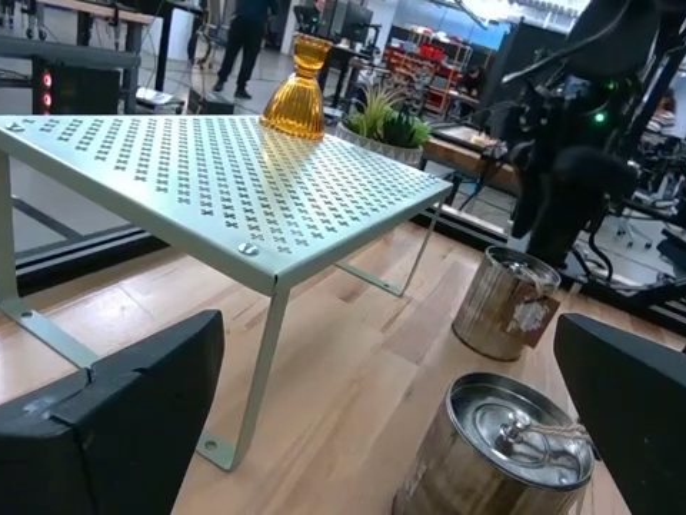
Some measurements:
From this vantage point, how far off is the spot at pixel (165, 395)?
a) 0.080 metres
b) 0.176 metres
c) 0.262 metres
d) 0.119 metres
=> a
Camera distance of the spot at pixel (72, 27)?
a) 2.653 metres
b) 4.182 metres
c) 6.592 metres
=> a
Is the spot at pixel (85, 346) farther from the camera than the spot at pixel (59, 65)?
a) No
b) Yes
=> a
Camera distance of the spot at pixel (530, 37)?
a) 1.010 metres
b) 2.005 metres
=> b
Seen from the camera, which is farther off, the spot at pixel (658, 369) or the spot at pixel (185, 129)?
a) the spot at pixel (658, 369)
b) the spot at pixel (185, 129)
=> b
